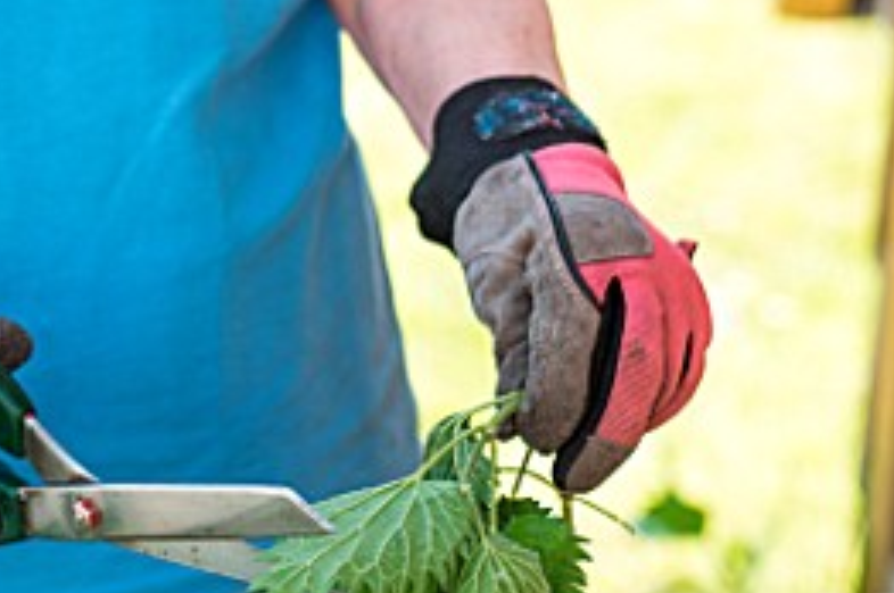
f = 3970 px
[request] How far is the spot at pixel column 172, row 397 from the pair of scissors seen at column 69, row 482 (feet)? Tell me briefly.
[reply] Somewhere around 0.6 feet.
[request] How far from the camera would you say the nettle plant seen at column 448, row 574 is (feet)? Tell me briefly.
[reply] It's roughly 4.4 feet from the lens.
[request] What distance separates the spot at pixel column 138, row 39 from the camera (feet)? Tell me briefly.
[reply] Somewhere near 5.4 feet.
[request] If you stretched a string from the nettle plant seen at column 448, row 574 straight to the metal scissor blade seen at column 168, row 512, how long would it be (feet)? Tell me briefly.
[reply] Roughly 0.5 feet.
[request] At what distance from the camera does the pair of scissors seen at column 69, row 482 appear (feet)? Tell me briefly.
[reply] Estimated at 5.0 feet.
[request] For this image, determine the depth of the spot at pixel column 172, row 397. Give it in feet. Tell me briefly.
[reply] I'd estimate 5.5 feet.
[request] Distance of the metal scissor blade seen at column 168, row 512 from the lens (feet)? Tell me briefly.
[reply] Maybe 4.8 feet.
